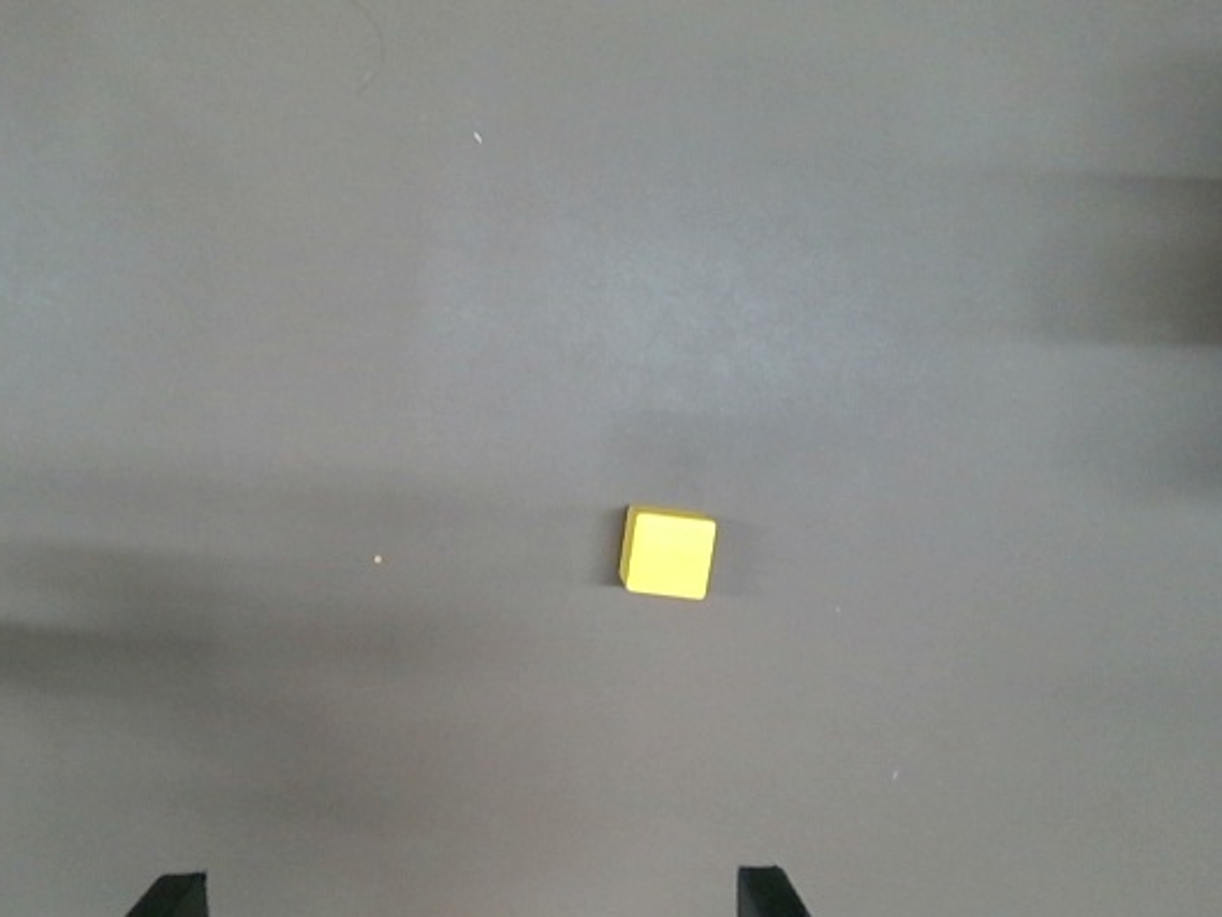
Input: How wide do my fingers need to spread to hold the block at 670,543 (cm)? Reply in plain English.
Output: roughly 5.5 cm
